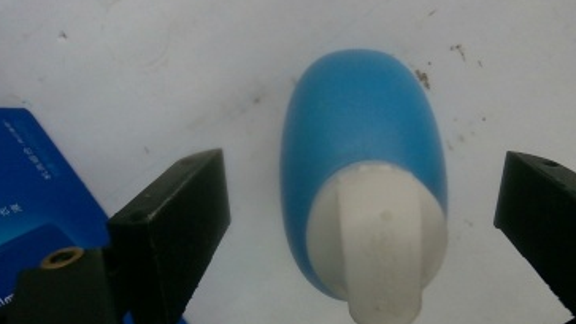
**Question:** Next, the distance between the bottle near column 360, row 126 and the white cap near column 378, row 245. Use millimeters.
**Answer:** about 37 millimeters

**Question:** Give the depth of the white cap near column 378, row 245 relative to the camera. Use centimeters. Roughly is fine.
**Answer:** about 7 centimeters

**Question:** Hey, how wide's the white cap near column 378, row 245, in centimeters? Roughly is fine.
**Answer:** about 3 centimeters

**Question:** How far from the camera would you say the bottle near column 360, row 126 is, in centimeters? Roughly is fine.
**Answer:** about 10 centimeters

